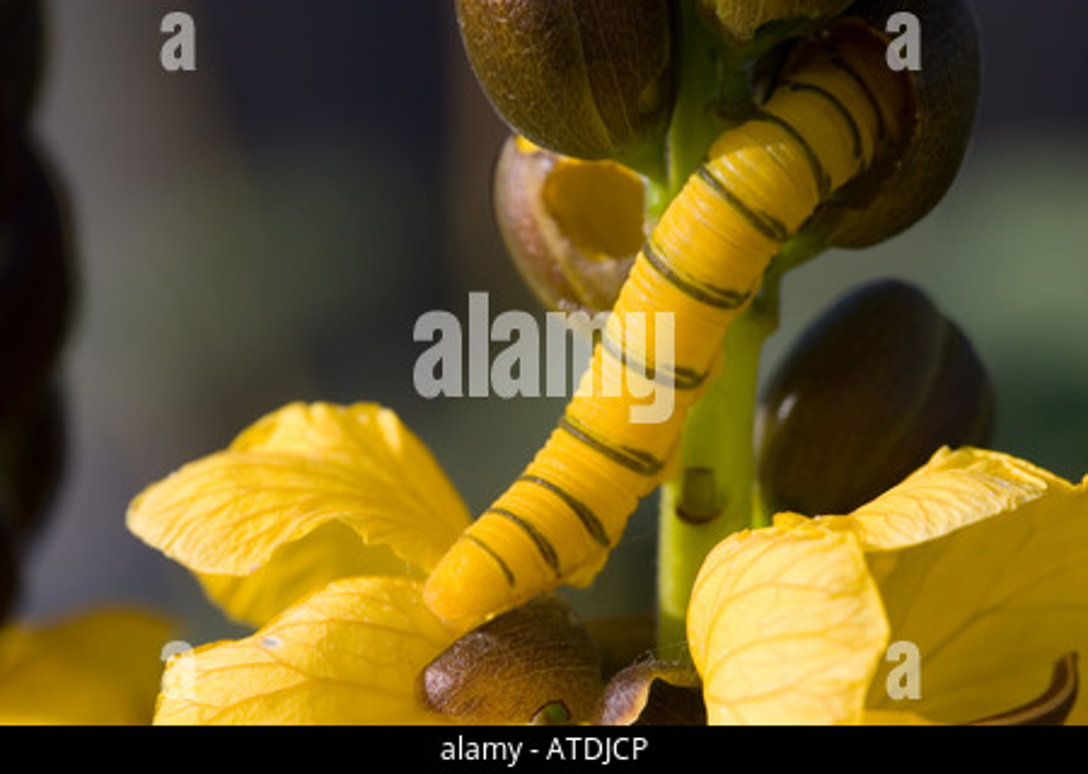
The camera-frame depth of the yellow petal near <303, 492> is 11.6 centimeters.
